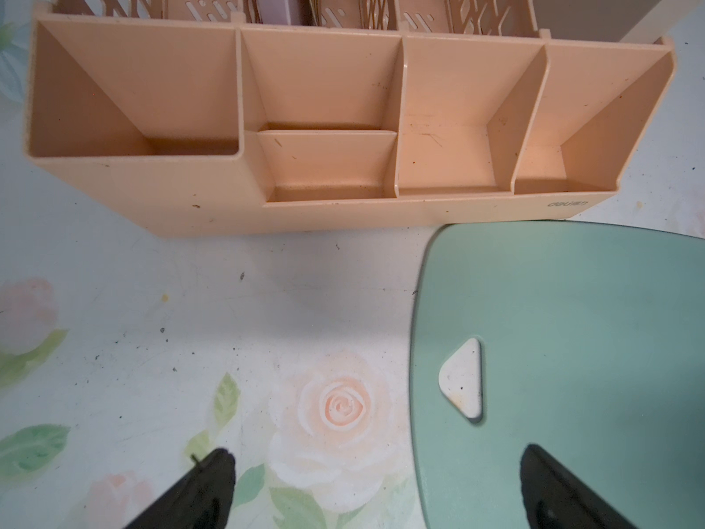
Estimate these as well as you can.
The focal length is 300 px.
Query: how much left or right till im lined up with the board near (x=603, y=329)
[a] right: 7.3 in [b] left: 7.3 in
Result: [a] right: 7.3 in
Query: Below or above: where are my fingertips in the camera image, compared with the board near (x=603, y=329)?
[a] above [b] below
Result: [b] below
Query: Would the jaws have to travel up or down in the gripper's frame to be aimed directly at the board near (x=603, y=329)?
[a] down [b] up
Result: [a] down
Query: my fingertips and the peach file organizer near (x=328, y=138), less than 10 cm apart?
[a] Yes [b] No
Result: [b] No
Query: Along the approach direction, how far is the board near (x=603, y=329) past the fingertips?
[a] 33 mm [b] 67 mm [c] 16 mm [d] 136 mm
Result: [d] 136 mm
